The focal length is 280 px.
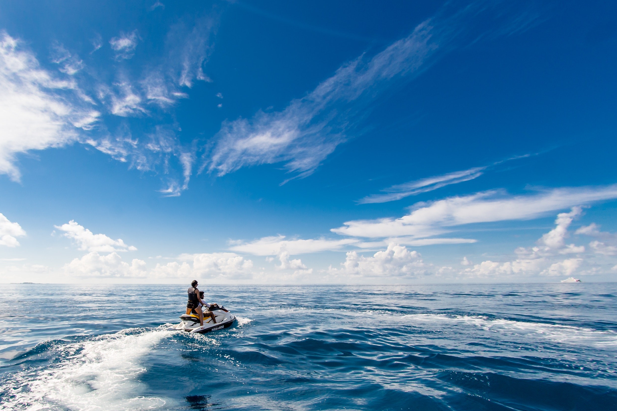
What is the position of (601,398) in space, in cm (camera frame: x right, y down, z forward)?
(1014, 674, 895)

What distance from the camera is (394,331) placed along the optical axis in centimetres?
2182

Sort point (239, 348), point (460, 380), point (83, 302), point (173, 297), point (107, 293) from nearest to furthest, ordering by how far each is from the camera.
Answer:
point (460, 380) → point (239, 348) → point (83, 302) → point (173, 297) → point (107, 293)

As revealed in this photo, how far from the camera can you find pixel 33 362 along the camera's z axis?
15140 mm

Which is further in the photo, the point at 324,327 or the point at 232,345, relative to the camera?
the point at 324,327

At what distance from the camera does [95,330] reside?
2301cm

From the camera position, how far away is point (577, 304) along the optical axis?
120ft

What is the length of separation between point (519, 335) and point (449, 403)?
1408 centimetres

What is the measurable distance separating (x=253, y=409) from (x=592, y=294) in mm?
79651

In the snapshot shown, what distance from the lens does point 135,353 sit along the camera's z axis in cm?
1636

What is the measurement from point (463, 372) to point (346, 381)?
513 cm

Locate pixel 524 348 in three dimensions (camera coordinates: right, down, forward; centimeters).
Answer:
(1246, 833, 1518)

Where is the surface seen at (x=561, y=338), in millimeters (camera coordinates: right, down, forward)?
(16943, 9026, 17466)

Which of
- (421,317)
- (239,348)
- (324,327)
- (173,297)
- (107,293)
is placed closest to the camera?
(239,348)

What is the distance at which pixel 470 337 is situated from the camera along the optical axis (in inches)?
727

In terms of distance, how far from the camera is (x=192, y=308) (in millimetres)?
21475

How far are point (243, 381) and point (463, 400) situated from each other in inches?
329

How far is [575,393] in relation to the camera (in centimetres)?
937

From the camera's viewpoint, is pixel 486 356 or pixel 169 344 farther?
pixel 169 344

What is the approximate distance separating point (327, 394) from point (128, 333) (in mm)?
17371

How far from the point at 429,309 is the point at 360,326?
16.0 meters

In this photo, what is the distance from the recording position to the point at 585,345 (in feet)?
51.3

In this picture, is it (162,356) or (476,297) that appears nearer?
(162,356)
